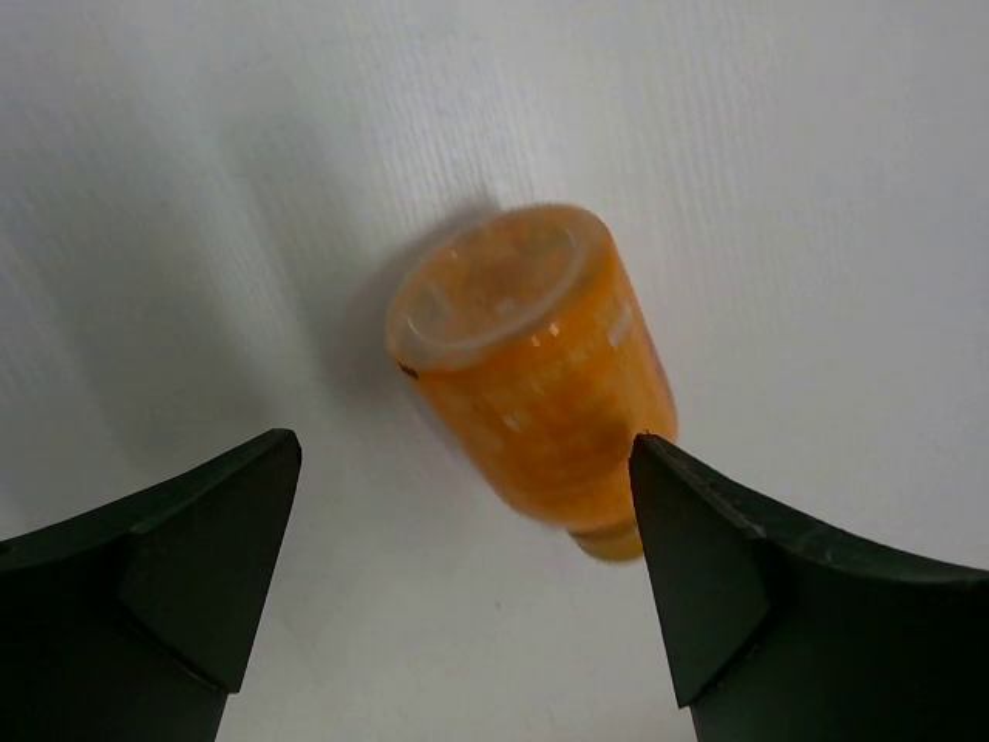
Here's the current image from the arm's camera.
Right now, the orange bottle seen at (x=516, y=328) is 3.2 cm from the gripper tips.
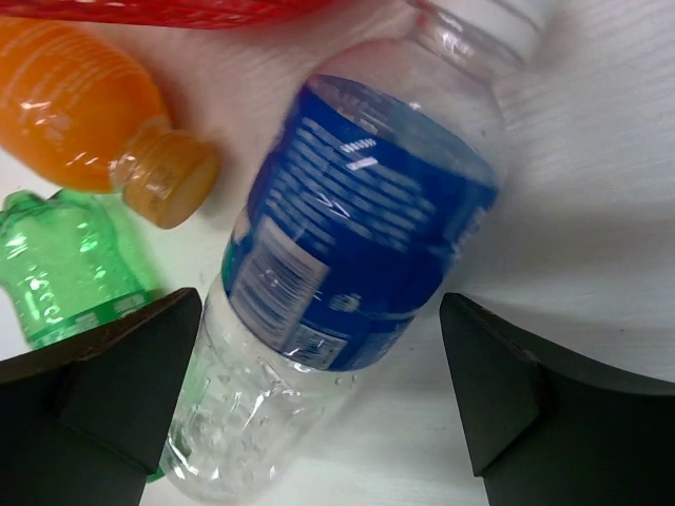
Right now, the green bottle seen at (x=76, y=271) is 14.5 cm from the gripper tips.
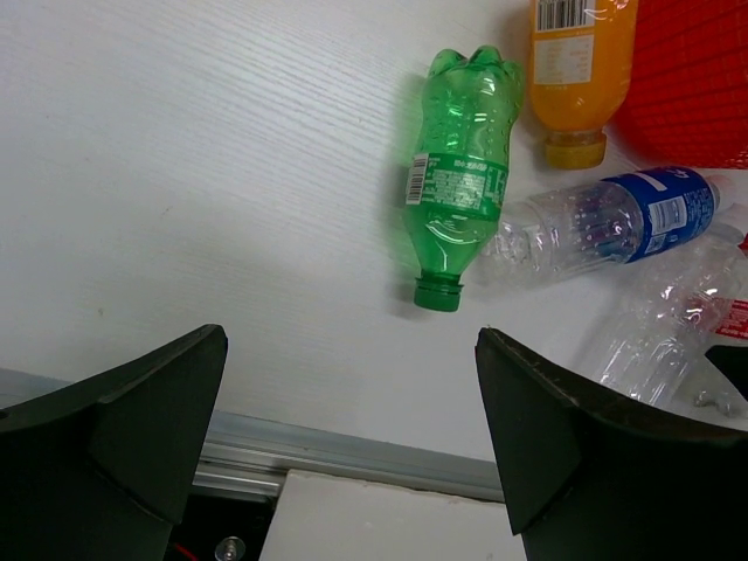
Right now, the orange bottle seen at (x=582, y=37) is 24.3 cm from the gripper tips.
